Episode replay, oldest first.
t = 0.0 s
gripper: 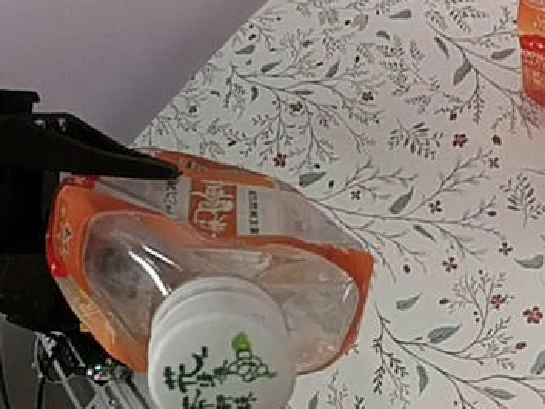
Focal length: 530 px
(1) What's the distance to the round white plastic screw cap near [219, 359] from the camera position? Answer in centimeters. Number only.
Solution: 9.5
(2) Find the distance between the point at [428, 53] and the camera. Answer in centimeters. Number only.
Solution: 58.7
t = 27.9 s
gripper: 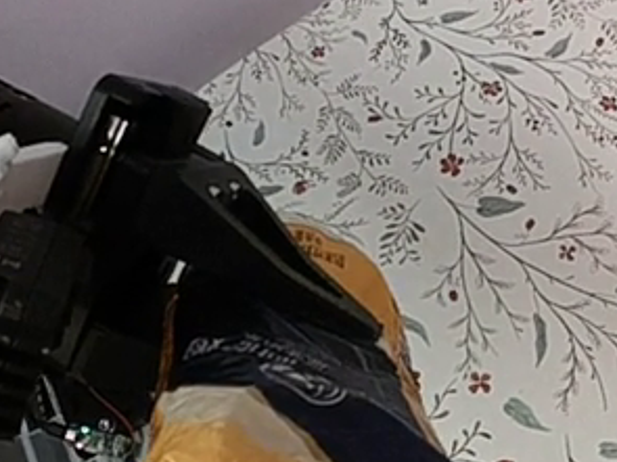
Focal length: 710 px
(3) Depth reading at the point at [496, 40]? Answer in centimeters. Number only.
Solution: 55.0
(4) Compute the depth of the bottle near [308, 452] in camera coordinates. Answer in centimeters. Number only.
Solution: 11.5
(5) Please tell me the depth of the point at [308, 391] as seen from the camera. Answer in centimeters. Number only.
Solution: 14.0
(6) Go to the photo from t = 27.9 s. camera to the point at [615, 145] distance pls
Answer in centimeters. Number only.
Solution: 46.5
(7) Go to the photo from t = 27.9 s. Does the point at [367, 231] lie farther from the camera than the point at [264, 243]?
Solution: yes
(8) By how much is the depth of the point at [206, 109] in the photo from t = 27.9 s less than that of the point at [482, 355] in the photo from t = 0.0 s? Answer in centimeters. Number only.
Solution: 20.5
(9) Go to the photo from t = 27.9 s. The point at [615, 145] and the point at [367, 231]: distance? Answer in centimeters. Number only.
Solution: 18.7
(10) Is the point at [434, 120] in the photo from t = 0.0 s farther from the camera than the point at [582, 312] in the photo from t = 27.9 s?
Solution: yes
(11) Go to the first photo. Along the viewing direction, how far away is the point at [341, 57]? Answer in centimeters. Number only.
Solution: 64.4
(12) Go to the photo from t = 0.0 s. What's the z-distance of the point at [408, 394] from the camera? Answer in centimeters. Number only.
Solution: 43.3
